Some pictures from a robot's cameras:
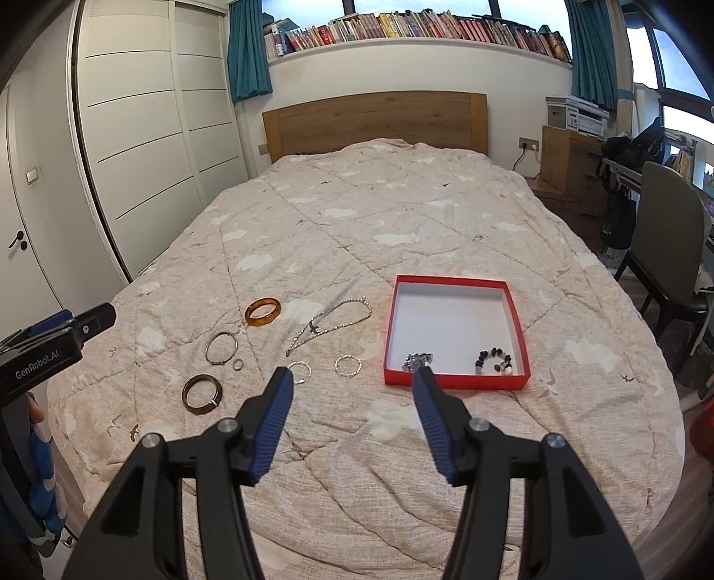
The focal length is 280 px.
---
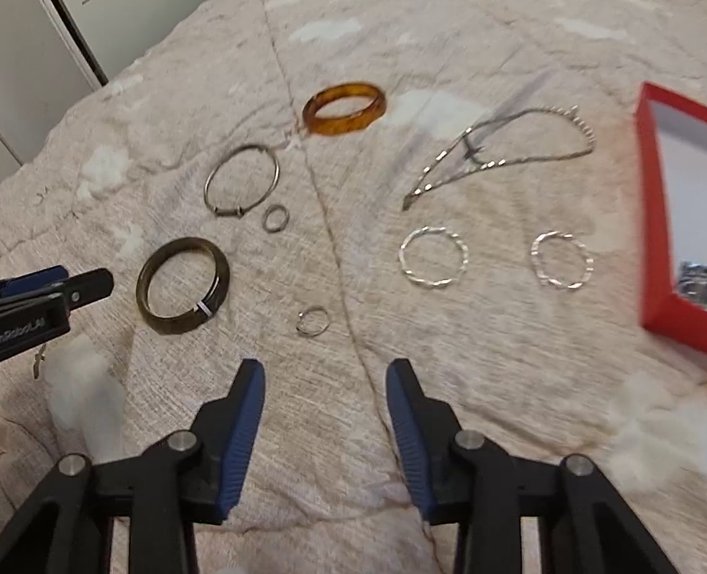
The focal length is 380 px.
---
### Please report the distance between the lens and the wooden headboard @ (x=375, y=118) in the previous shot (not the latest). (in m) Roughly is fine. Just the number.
1.54

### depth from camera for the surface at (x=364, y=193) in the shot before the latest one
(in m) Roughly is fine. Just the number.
1.02

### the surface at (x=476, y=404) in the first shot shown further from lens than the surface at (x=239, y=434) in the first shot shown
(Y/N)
Y.

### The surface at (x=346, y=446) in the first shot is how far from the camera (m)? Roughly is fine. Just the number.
0.30

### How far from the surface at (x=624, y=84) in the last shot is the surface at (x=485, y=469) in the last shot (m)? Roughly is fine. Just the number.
0.39

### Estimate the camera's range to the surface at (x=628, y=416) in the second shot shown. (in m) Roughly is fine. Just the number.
0.14

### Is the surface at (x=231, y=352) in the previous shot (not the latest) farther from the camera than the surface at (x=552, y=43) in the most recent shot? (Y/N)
Y.

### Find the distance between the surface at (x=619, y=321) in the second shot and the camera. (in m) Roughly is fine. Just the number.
0.17

